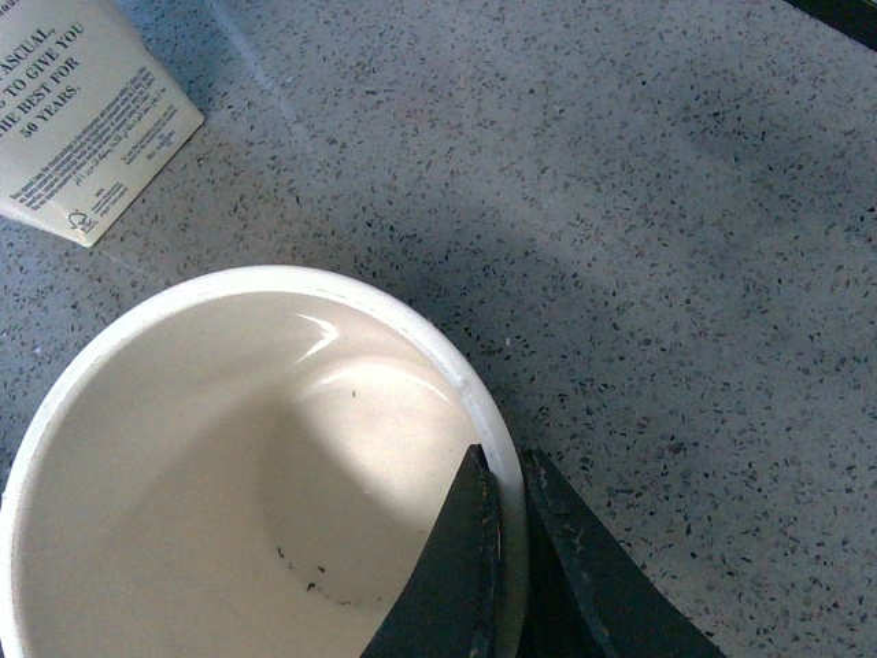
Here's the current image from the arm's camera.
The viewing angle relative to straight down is 18°.
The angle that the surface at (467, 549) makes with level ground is 53°.
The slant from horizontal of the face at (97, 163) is 87°.
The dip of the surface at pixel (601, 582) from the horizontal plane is 57°.
